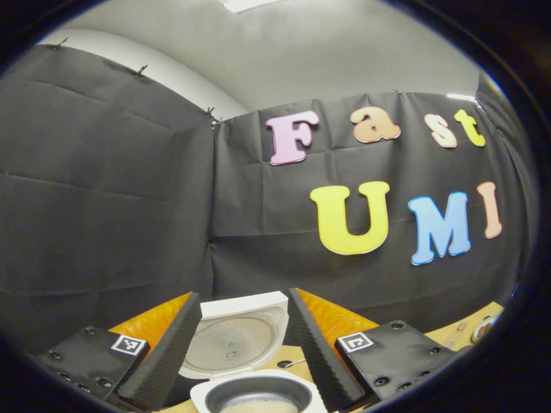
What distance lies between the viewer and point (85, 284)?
0.360 metres

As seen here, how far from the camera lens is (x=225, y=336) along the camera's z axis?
0.287m

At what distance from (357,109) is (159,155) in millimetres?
1069

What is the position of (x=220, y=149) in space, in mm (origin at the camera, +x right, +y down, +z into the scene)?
(-341, -410, 1161)

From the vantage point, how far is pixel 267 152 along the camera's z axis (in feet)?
3.382

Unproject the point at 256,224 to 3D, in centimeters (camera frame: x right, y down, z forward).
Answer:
(-8.9, 9.6, 92.4)

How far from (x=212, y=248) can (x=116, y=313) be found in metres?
0.613

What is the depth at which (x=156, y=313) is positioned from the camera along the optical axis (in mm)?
91

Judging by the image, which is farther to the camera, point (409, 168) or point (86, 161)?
point (409, 168)

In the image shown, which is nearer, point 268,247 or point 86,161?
point 86,161

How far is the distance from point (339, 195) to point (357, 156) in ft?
0.772

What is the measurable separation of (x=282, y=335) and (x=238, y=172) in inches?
36.14

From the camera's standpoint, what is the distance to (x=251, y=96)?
8.428ft

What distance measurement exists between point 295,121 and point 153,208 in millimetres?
904

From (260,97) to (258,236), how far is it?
104.35 inches

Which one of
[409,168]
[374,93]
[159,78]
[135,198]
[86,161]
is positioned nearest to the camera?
[86,161]

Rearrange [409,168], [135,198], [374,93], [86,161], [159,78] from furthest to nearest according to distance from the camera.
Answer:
[159,78]
[374,93]
[409,168]
[135,198]
[86,161]

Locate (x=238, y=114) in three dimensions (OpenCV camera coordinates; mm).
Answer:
(-514, -1595, 2669)

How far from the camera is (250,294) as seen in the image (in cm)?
82.1

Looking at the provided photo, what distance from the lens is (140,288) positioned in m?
0.560

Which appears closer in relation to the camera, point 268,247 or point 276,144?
point 268,247

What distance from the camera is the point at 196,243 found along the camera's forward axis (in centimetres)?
89.2

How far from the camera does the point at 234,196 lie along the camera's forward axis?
101.7cm
